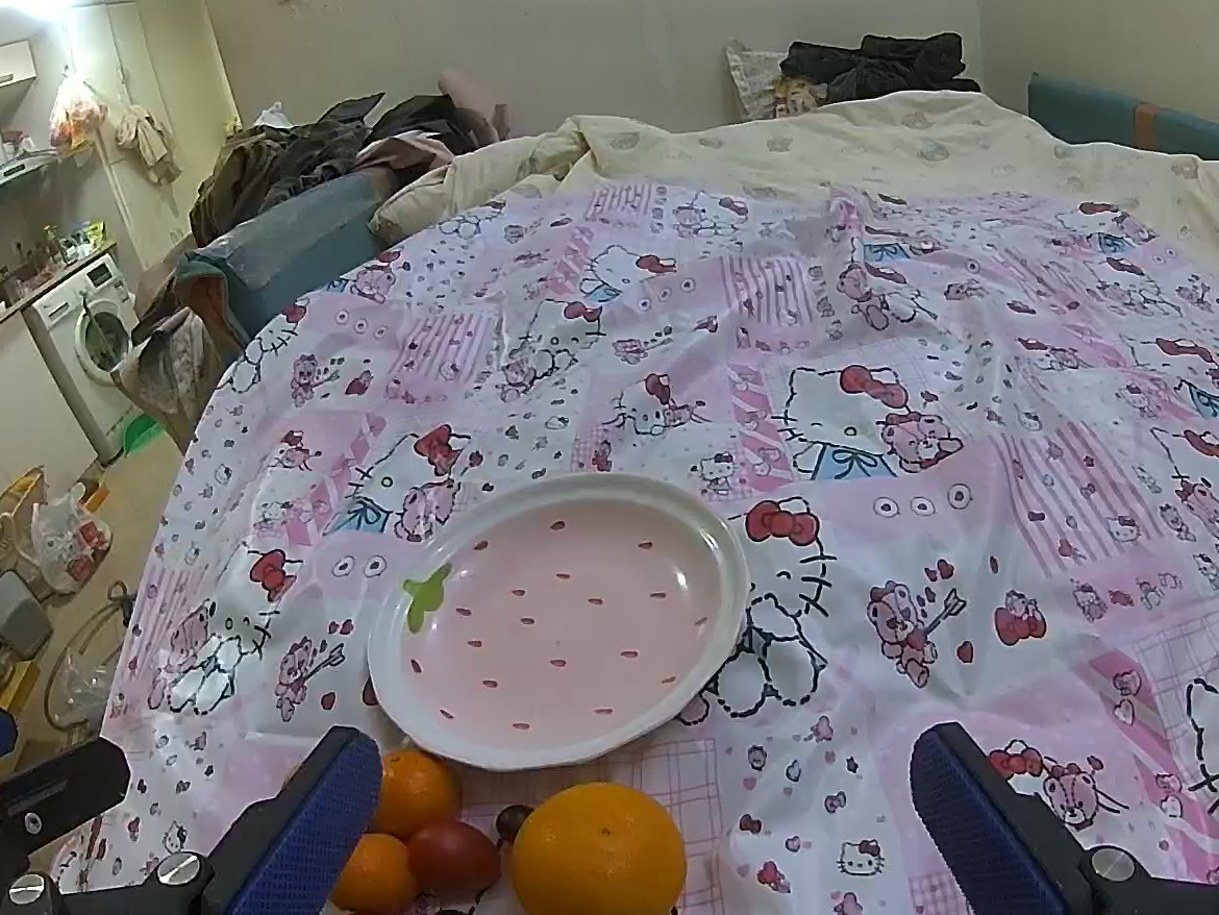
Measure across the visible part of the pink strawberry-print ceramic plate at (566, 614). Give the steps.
Physical span: about 19.8 cm
Opposite edges: (385, 708), (733, 533)
Apparent span = sqrt((733 - 385)^2 + (708 - 533)^2) = 390 px
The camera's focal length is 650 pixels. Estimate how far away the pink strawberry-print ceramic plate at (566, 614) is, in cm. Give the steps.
Depth = focal length * physical span / apparent span = 650 * 19.8 / 390 = 33.0 cm
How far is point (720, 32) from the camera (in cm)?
122.7
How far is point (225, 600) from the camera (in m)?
0.360
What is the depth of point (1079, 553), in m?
0.287
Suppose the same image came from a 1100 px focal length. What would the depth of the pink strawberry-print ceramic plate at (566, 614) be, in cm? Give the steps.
Depth = focal length * physical span / apparent span = 1100 * 19.8 / 390 = 55.8 cm
